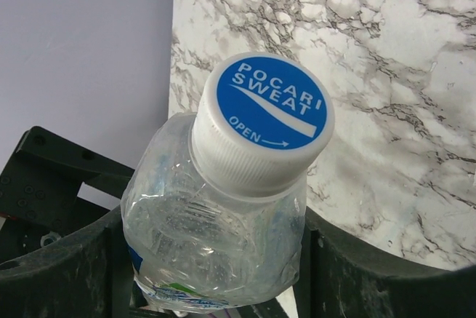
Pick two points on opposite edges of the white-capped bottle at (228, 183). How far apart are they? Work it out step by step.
Actual size ≈ 5.9 cm
Opposite edges: (140, 162), (305, 202)
Apparent size = √((305 − 140)² + (202 − 162)²) = 170 px
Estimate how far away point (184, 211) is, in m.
0.10
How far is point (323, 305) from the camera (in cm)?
8.7
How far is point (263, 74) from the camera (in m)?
0.08
